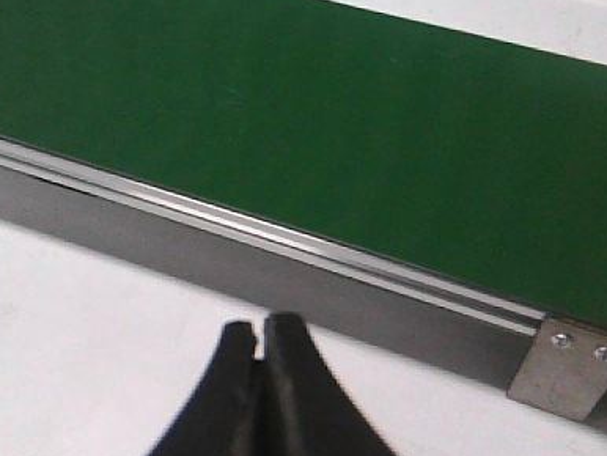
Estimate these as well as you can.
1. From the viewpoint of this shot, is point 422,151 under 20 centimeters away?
no
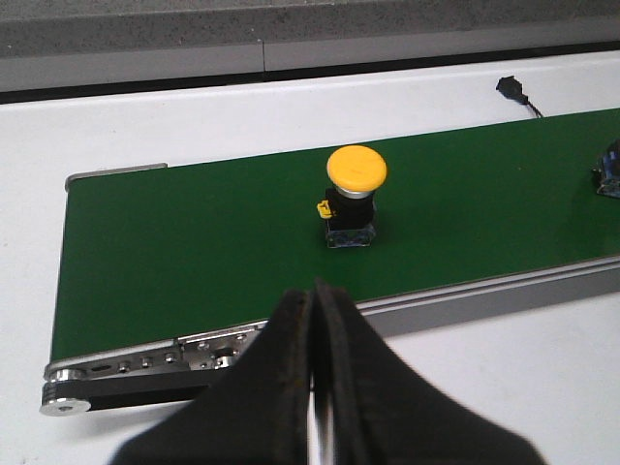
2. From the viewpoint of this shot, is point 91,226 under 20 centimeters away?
no
